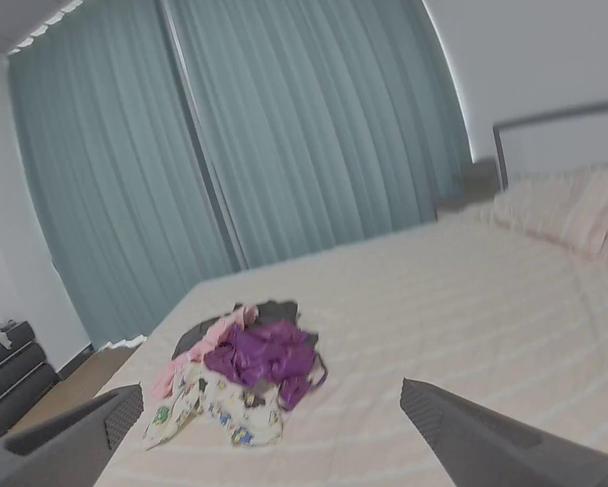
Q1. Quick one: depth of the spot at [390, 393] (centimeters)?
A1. About 46.6 cm.

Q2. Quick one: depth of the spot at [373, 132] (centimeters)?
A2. About 167.0 cm.

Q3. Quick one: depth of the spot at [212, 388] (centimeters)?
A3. About 52.8 cm.

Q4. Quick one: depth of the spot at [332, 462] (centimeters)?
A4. About 35.2 cm.

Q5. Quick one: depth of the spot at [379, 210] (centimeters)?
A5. About 177.1 cm.

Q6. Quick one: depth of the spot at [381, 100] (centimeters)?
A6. About 162.9 cm.

